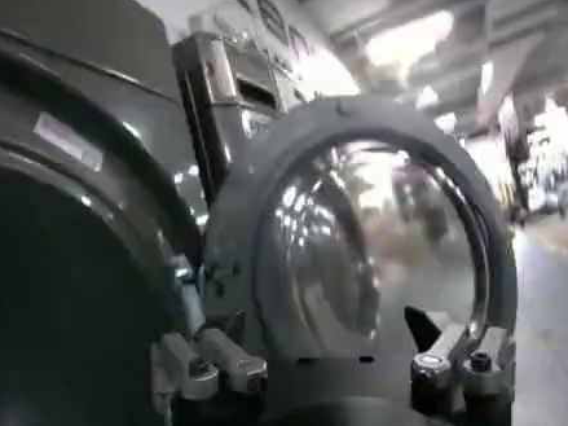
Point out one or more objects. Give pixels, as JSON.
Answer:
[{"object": "dryer door", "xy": [360, 237]}]

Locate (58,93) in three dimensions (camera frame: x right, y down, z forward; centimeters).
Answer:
(-20.4, -10.8, 40.1)

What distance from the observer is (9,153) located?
361mm

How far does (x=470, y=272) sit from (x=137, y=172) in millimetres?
504

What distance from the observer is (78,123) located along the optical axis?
0.426m

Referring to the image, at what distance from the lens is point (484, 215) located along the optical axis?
640 millimetres

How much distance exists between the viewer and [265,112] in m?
0.838

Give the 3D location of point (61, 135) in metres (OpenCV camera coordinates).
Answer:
(-0.205, -0.072, 0.408)

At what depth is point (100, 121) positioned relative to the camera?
43.8 cm

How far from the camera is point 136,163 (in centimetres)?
48.2

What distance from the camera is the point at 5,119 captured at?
0.361m

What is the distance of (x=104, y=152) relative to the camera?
451 mm
